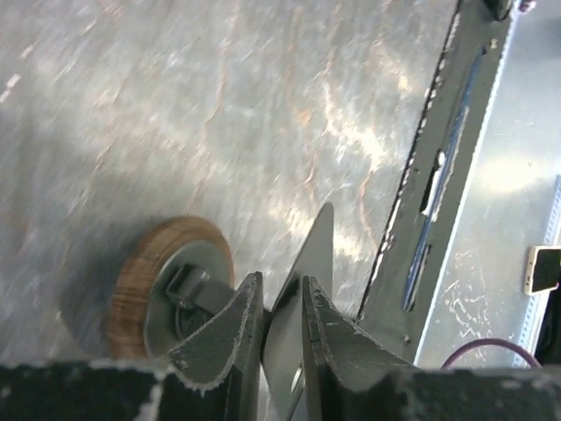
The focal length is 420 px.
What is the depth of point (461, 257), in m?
0.492
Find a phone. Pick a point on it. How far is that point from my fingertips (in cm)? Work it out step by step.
Where the fingertips would meet: at (286, 287), depth ≈ 14.9 cm
Phone: at (543, 266), depth ≈ 69.1 cm
Forward = object depth - fingertip depth = 69.1 - 14.9 = 54.2 cm
Right of the fingertips ≈ 42.0 cm
Down from the fingertips ≈ 3.5 cm
Straight-line distance = √(forward² + right² + down²) = √(54.2² + 42.0² + 3.5²) = 68.7 cm
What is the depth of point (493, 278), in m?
0.577
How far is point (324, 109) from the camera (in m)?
0.305
